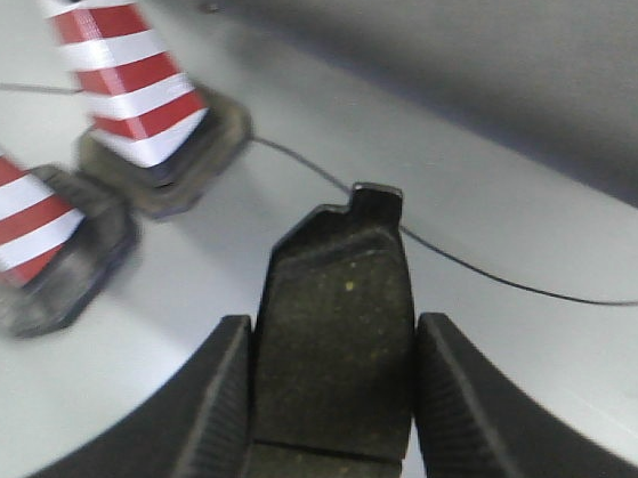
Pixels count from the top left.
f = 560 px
Is the distance from the camera to pixel (235,195) smaller than the distance from the camera to pixel (637,203)? (Y/N)
N

quick check: pixel (146,106) or pixel (57,160) closer to cam?
pixel (146,106)

Give me the depth of pixel (53,97). Answer in feet.
5.1 ft

As seen in the photo, which lies farther from the camera: pixel (598,165) or pixel (458,272)?
pixel (458,272)

